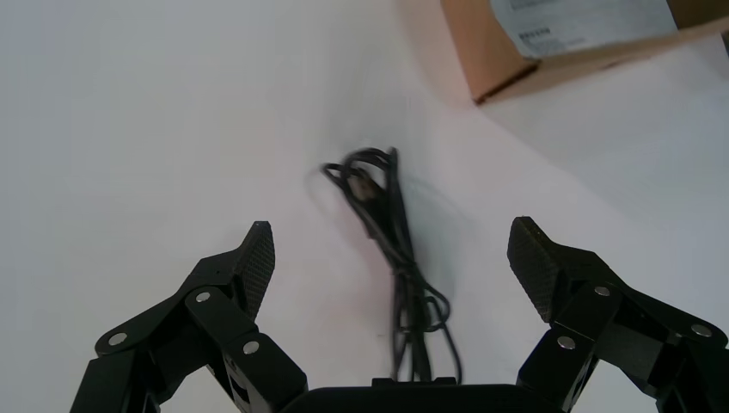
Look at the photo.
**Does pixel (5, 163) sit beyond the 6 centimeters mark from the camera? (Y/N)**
Y

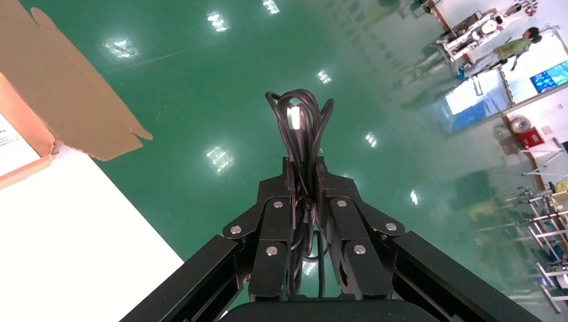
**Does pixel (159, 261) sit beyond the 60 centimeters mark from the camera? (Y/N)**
N

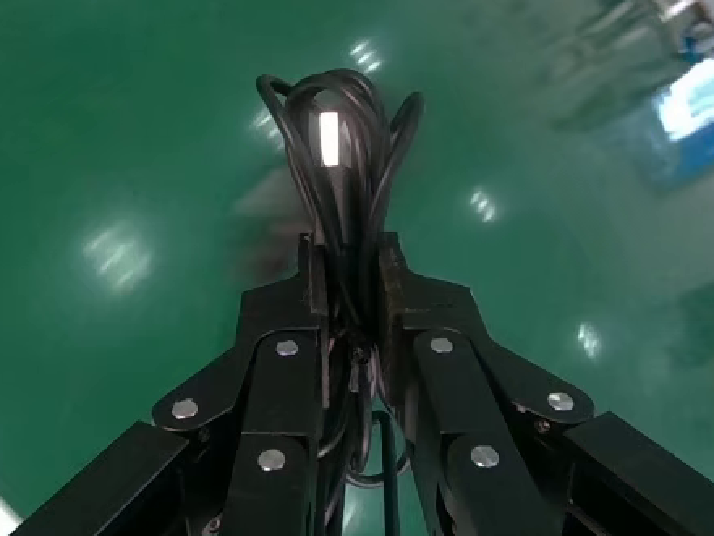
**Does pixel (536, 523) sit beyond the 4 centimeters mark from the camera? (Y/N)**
Y

